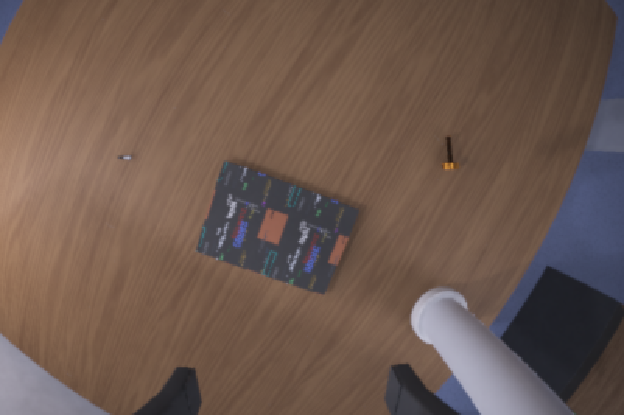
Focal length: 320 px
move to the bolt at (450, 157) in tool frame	21.1cm to the right, 11.3cm up and 27.6cm forward
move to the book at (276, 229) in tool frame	1.9cm to the left, 1.5cm up and 28.0cm forward
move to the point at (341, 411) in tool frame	8.6cm to the right, 30.7cm down and 29.2cm forward
